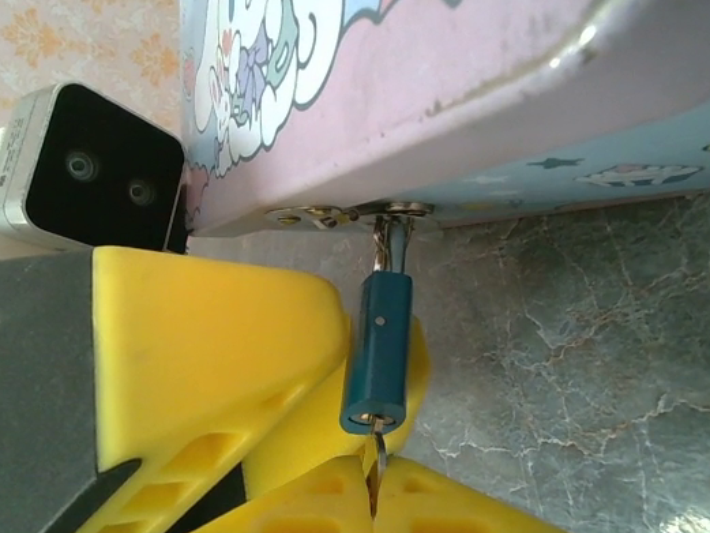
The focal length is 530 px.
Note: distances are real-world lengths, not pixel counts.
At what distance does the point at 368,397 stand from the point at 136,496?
3.9cm

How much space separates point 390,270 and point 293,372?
27 millimetres

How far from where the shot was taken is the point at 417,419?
18.6 cm

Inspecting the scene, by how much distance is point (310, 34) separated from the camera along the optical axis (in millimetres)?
76

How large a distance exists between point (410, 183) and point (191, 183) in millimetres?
97

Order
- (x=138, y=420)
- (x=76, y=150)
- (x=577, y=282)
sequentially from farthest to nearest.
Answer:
(x=76, y=150), (x=577, y=282), (x=138, y=420)

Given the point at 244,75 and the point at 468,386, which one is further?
the point at 468,386

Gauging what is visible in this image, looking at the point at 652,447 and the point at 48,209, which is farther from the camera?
the point at 48,209

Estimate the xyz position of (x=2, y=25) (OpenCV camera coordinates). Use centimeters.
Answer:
(-37.1, -25.4, 58.1)

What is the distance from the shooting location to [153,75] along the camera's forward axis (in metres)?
0.647

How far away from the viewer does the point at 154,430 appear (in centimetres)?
7.1

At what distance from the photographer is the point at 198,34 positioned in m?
0.145

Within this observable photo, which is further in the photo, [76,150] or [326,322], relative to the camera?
[76,150]

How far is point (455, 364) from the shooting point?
0.167 m

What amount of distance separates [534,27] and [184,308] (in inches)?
2.43

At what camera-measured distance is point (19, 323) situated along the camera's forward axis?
0.089 m

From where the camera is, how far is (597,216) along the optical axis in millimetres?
119

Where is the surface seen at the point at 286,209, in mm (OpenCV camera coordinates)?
(-12, -10, 96)

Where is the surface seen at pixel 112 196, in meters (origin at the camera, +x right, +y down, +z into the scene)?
(-0.068, -0.019, 0.152)

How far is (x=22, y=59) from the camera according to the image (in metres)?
0.590

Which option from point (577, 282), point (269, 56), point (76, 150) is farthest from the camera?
point (76, 150)

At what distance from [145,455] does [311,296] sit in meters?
0.033

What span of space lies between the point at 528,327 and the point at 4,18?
26.28 inches
